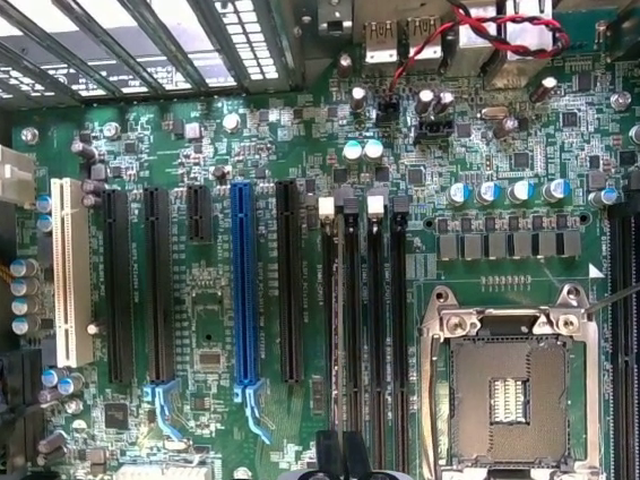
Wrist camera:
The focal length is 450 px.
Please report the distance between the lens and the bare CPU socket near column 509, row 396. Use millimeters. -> ~197mm
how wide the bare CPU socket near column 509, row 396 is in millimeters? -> ~48mm
